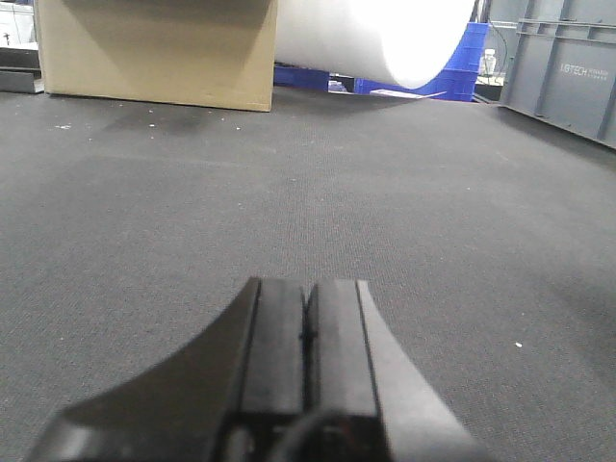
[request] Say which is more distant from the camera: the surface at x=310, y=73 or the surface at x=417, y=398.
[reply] surface at x=310, y=73
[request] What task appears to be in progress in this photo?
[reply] The gripper appears to be held over an empty area of a dark surface, but the exact task is not clear.
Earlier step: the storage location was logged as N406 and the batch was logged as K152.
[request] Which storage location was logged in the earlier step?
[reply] Storage location N406.
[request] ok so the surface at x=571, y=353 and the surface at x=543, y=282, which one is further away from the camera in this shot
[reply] surface at x=543, y=282
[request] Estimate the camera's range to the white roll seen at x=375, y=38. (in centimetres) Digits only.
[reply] 102.5
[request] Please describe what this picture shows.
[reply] The picture shows a wide dark grey surface with dark gripper fingers at the bottom edge, and a cardboard box, a white cylindrical object, a blue crate-like object and a grey container along the far side.
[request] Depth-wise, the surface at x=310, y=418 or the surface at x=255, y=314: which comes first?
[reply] surface at x=310, y=418
